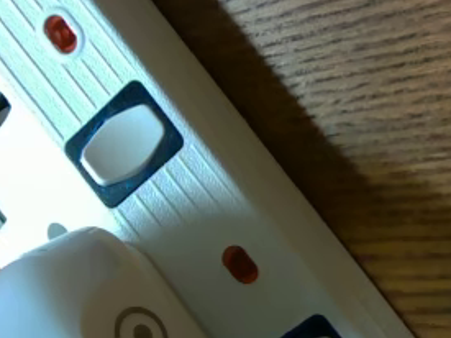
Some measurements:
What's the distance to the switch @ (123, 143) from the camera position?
98mm.
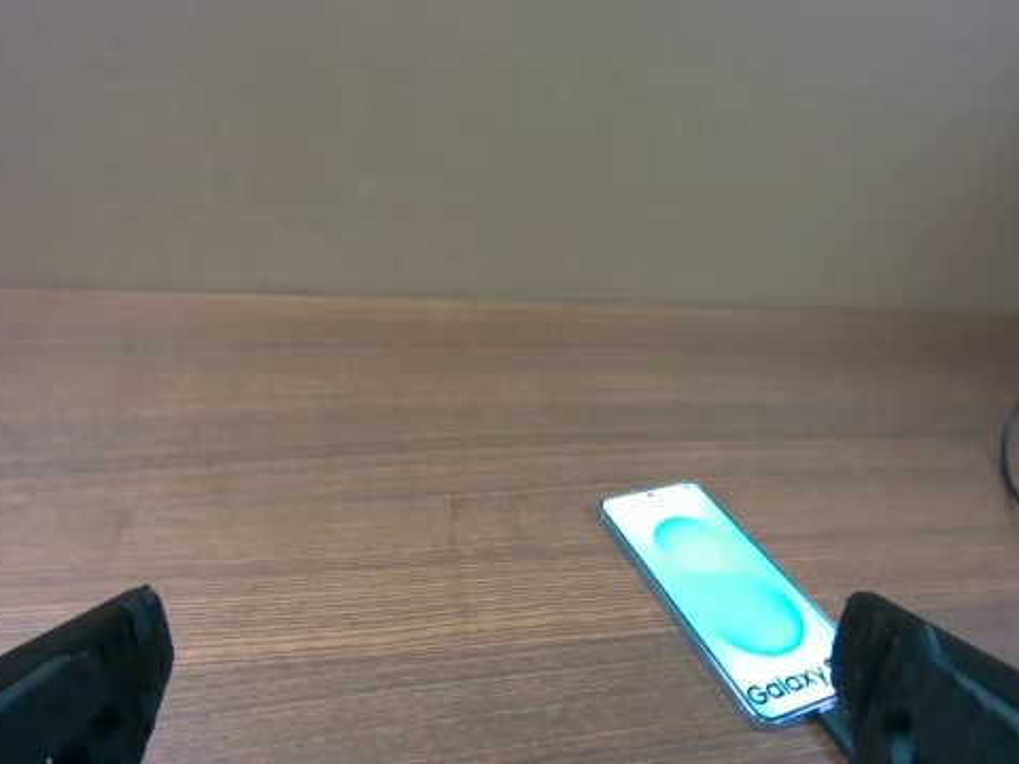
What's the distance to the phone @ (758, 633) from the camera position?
315mm.
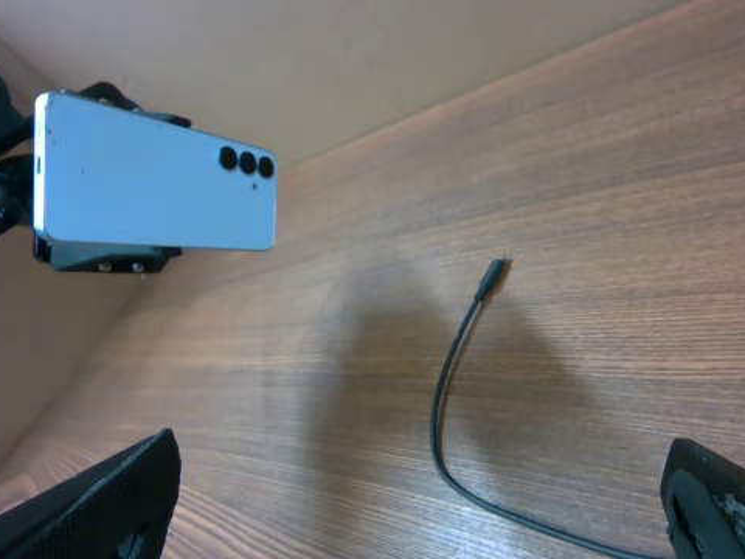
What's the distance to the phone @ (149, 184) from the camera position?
266mm.
